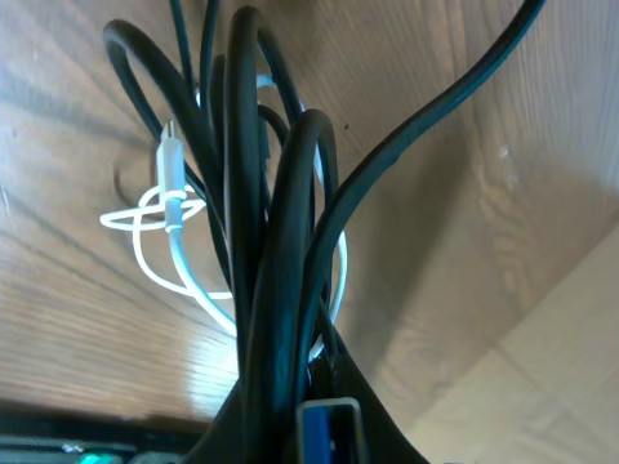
Quick one: depth of point [422, 361] in mm?
671
From the viewpoint of this shot, is point [426, 230] under 1000 millimeters away? Answer yes or no.
yes
How far does the camera sit from point [388, 393] in mm?
671
